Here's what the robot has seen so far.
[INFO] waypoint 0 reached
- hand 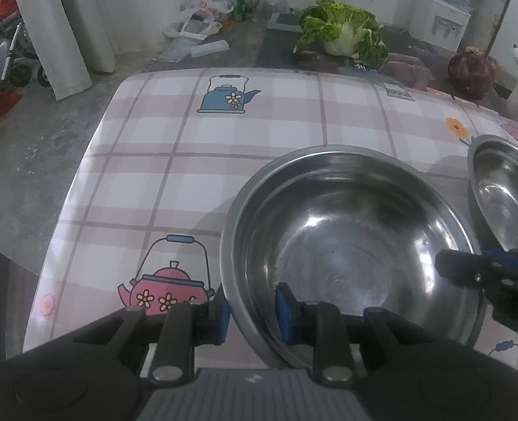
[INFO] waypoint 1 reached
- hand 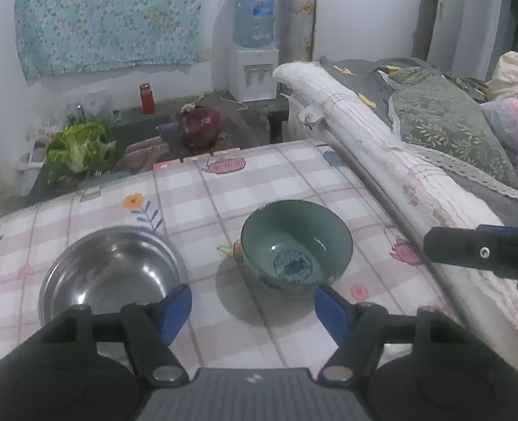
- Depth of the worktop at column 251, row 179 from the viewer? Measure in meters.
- I'd say 0.442 meters.
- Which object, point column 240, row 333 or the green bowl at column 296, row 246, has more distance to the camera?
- The green bowl at column 296, row 246 is further.
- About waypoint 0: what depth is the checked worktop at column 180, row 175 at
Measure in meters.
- Estimated at 0.252 meters.
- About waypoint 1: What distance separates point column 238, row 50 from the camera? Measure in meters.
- Close to 1.578 meters.
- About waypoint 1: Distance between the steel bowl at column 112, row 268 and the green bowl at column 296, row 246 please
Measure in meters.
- My estimate is 0.216 meters.
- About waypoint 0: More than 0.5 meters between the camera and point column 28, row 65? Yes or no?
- yes
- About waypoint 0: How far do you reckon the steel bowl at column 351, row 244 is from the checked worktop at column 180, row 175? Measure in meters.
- 0.157 meters
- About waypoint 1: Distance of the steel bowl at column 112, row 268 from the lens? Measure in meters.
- It's about 0.297 meters away.
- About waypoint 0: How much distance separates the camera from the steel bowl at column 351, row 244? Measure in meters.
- I'd say 0.188 meters.
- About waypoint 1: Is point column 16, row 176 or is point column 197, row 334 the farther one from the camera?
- Probably point column 16, row 176.
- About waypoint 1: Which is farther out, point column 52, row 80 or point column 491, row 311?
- Point column 52, row 80 is more distant.
